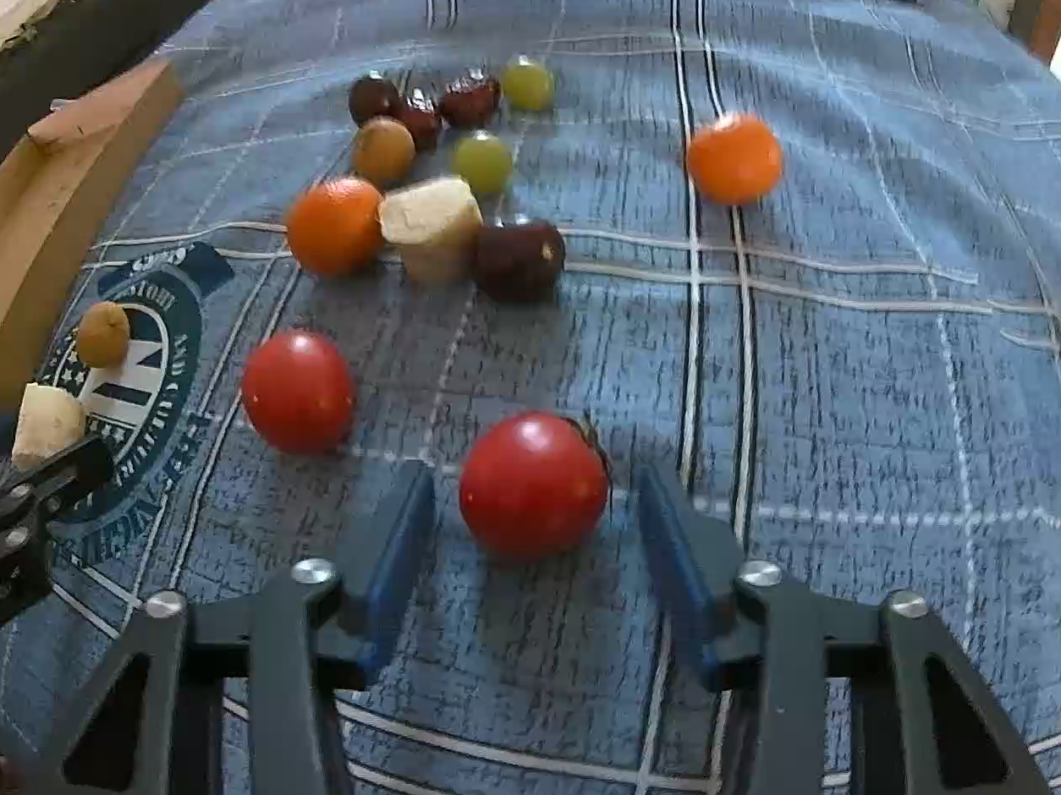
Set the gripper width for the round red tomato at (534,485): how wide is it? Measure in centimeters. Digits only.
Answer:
3.3
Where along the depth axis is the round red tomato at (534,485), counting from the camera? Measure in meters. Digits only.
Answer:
0.103
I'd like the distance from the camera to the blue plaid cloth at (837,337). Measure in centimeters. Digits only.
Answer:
14.0
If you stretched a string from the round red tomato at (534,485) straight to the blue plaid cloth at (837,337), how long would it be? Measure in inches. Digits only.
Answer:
4.1
